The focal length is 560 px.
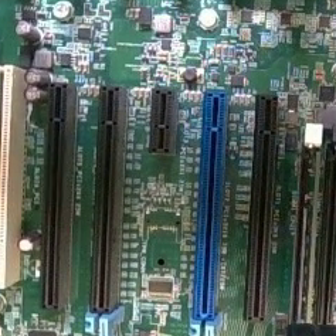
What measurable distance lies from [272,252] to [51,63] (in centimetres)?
11.7

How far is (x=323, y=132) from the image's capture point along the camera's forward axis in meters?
0.21

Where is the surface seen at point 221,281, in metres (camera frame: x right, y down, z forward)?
(0.022, 0.046, 0.227)

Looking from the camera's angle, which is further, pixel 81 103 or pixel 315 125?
pixel 81 103

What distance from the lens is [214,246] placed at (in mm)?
221

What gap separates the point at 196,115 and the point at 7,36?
0.268 feet

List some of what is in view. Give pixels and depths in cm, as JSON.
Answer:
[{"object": "green main board", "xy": [158, 193], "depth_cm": 23.1}]

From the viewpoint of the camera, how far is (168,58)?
229mm

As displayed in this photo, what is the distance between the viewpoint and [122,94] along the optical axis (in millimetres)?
227

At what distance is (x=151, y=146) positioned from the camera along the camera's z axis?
22.2 centimetres

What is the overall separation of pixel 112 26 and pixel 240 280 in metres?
0.12

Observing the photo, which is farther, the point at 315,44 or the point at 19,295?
the point at 19,295

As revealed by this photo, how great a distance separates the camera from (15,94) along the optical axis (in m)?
0.23

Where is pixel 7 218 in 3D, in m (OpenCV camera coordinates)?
(-0.060, 0.020, 0.226)

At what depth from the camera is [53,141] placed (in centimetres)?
22.8

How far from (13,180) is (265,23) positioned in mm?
117

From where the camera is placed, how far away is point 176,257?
230mm
